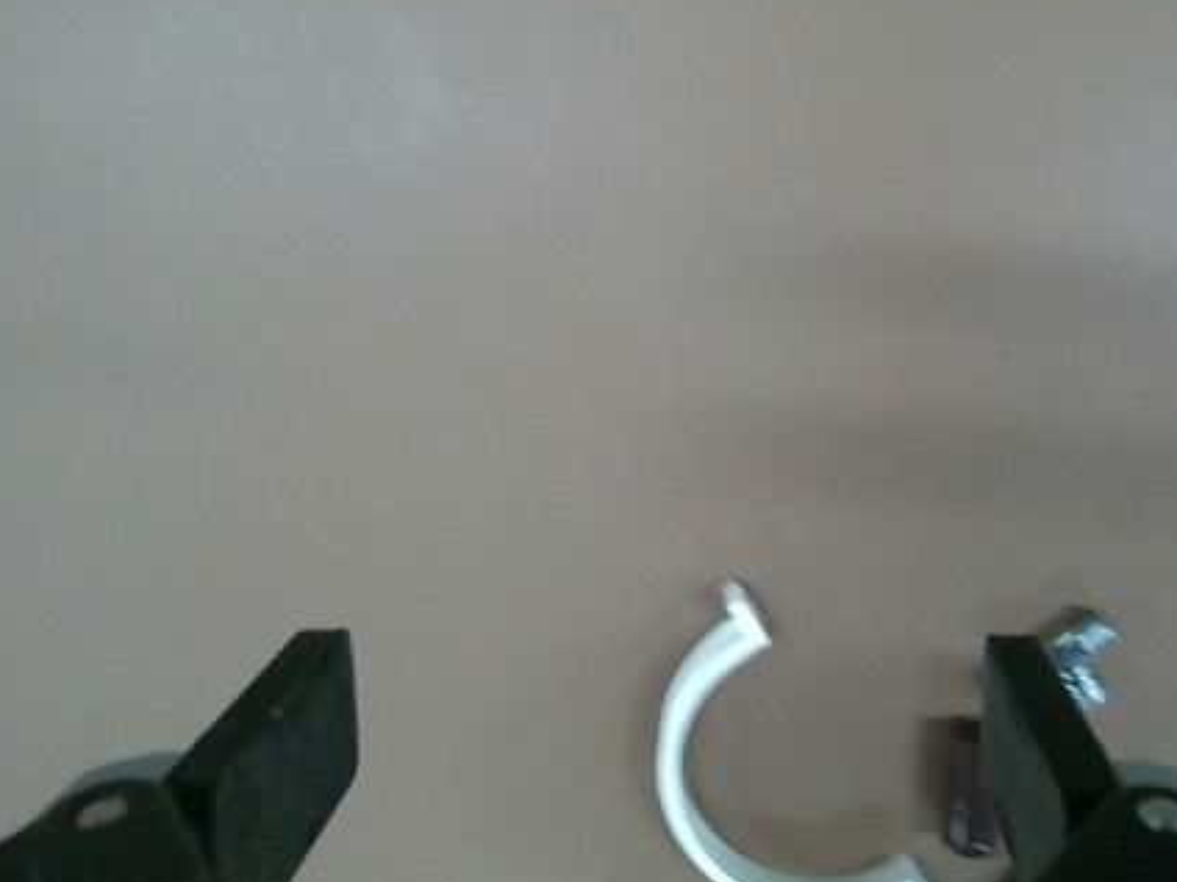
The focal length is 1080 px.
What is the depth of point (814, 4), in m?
0.51
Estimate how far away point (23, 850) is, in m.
0.10
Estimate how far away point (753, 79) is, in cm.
51.5
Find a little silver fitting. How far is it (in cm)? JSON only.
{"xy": [1084, 644], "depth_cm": 53.0}
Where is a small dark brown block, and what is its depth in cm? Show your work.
Pixel: (967, 805)
Edge pixels: (970, 719), (970, 858)
Apparent size = 858 - 719 = 139 px
True size ≈ 6.8 cm
Distance = focal length * true size / apparent size = 1080 * 6.8 / 139 = 52.8 cm
